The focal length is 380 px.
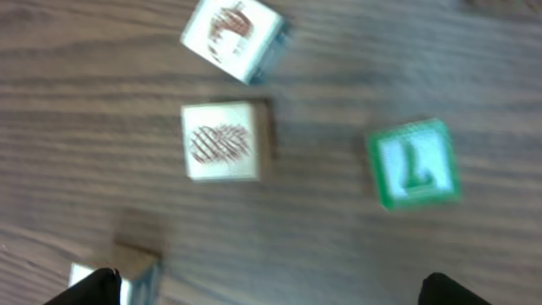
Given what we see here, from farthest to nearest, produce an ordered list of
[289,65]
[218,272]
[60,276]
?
1. [60,276]
2. [218,272]
3. [289,65]

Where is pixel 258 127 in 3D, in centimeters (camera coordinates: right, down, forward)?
(-0.5, -1.0, 16.1)

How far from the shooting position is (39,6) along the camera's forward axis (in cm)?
19.9

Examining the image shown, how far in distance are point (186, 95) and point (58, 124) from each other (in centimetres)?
7.5

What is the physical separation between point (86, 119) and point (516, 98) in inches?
8.06

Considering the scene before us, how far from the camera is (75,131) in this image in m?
0.204

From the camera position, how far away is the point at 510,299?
0.167 meters

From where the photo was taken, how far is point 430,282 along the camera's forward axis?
0.089m

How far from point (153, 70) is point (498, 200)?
0.171 metres

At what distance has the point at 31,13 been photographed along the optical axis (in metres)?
0.200

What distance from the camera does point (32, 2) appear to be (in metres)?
0.200

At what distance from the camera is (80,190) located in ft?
0.680

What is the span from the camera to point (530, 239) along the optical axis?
0.533ft

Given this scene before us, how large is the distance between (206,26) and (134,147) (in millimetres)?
80

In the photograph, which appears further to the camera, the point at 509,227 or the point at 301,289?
the point at 301,289

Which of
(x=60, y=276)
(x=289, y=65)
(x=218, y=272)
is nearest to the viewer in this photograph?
(x=289, y=65)

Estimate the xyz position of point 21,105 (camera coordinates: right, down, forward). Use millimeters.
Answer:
(-134, -25, 208)

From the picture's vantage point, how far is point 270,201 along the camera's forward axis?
7.31 inches

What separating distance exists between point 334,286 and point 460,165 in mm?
82

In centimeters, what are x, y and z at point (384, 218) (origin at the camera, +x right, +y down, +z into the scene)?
(5.3, 3.0, 17.5)

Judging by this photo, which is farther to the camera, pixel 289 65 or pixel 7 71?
pixel 7 71

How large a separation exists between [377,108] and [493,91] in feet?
0.159

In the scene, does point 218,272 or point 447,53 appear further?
point 218,272
